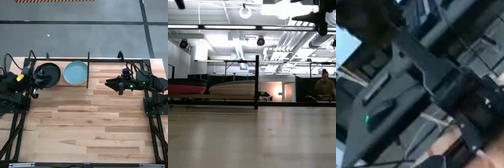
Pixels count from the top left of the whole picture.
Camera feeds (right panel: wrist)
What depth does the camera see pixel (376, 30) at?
19.1 in

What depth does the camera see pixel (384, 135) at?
41.5 in

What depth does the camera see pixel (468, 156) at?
27.7 in

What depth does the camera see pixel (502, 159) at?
24.5 in

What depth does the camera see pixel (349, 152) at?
44.5 in

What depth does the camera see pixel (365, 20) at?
18.0 in

